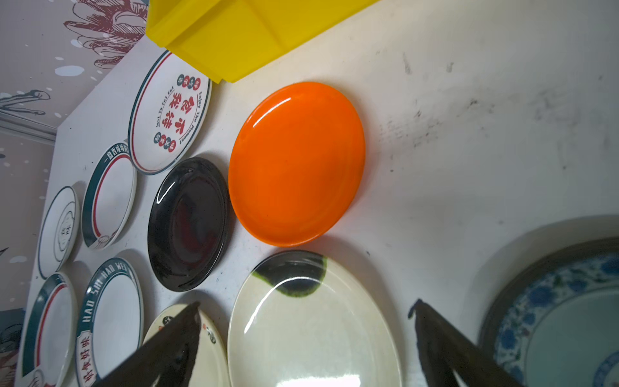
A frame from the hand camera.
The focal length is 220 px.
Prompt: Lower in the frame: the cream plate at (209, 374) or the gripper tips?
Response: The cream plate at (209, 374).

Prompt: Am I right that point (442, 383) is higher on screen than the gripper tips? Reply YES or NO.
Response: NO.

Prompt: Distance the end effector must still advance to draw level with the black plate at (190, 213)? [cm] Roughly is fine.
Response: 18 centimeters.

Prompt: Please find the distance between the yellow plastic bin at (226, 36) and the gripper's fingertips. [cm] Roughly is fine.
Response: 26 centimeters.

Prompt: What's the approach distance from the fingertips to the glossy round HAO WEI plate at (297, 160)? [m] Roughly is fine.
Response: 0.15 meters.

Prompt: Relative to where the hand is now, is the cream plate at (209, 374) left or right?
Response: Left.

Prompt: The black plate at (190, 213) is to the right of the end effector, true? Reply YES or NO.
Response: NO.

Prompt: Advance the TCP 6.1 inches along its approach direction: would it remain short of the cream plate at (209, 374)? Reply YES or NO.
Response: NO.

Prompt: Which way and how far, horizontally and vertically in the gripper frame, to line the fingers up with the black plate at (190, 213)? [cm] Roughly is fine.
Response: Left by 15 centimeters and down by 6 centimeters.

